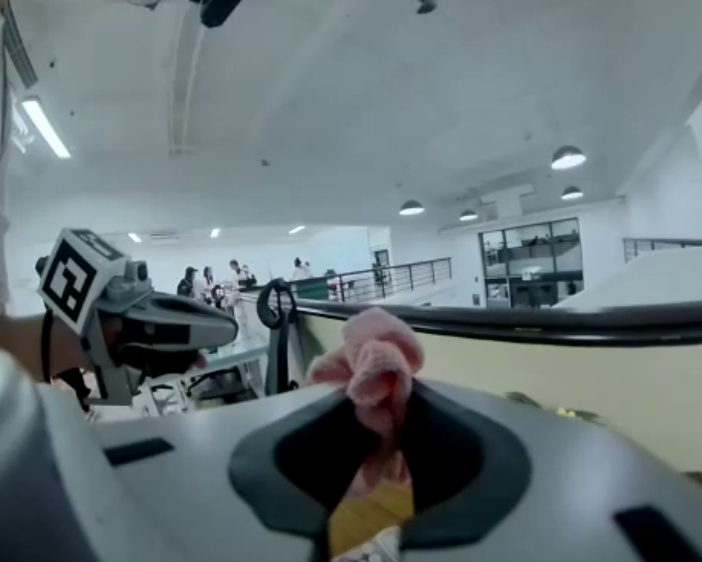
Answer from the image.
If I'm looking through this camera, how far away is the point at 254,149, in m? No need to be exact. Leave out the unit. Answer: 3.58
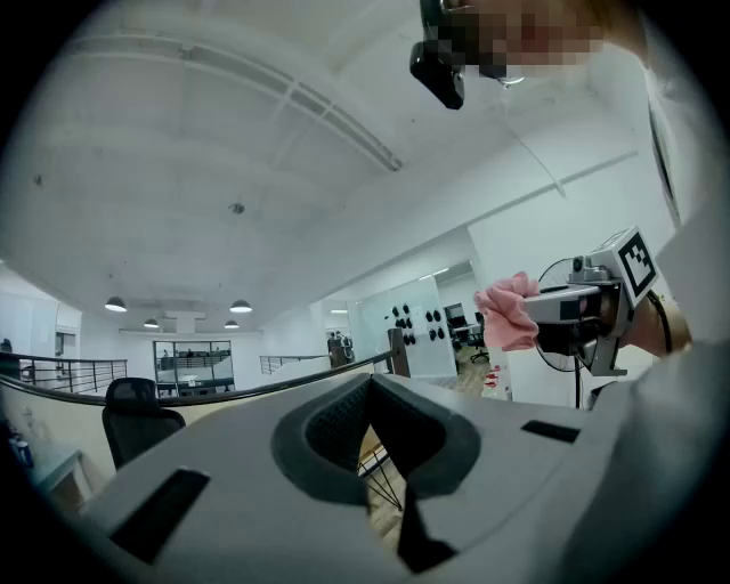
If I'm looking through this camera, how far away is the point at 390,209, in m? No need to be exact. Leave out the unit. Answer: 2.28
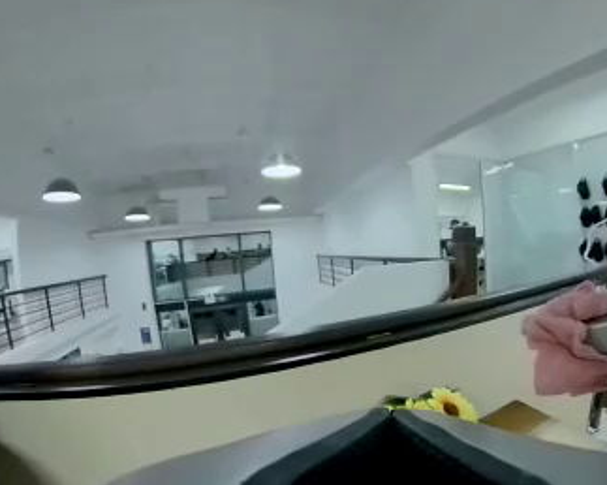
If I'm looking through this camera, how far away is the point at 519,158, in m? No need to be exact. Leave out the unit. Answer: 3.20
